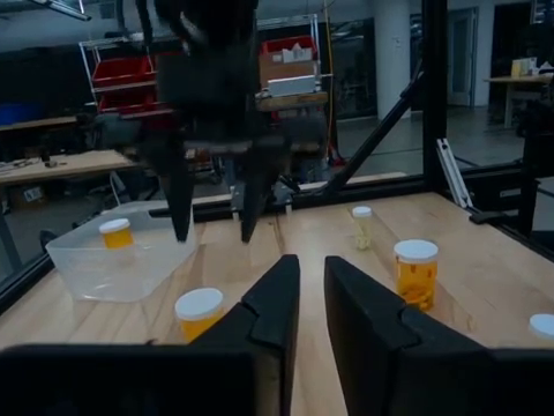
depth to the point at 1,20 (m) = 4.39
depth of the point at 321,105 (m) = 2.49
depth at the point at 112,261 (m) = 0.48
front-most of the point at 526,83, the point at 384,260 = point at 384,260
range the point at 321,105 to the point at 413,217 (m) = 1.97
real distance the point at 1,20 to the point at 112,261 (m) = 5.42
